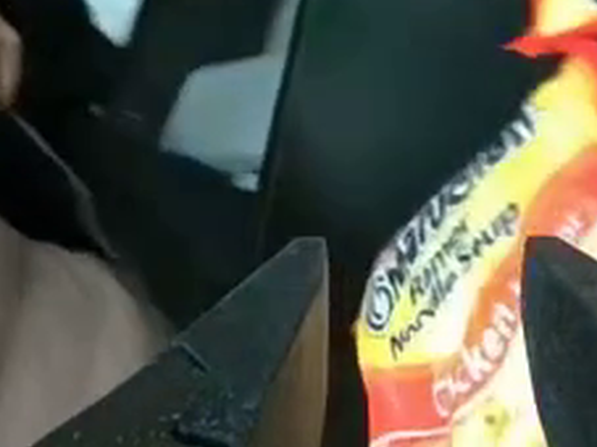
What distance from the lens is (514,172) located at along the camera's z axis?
211 millimetres

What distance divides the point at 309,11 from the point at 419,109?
158 millimetres

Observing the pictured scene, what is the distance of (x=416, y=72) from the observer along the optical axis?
1.146 ft

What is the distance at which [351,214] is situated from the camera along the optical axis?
359mm

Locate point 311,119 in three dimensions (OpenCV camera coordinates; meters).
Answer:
(0.007, -0.051, 0.423)

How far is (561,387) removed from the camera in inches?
3.64

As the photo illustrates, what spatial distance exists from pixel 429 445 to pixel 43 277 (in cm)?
49.9

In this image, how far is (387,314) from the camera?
25.4cm

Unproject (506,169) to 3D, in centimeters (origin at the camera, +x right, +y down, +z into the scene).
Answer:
(5.3, -1.4, 21.5)

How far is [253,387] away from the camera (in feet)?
0.228

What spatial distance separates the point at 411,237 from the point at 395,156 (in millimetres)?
100

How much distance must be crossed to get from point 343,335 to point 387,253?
84mm

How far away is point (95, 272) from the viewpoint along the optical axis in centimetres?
68.8

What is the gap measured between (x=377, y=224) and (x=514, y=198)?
0.135 metres

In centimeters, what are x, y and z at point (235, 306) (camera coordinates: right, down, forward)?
(-0.6, 0.8, 8.6)

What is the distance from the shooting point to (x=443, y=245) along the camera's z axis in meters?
0.230

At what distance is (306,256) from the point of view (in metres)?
0.099

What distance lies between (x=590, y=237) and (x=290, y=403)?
0.124 meters
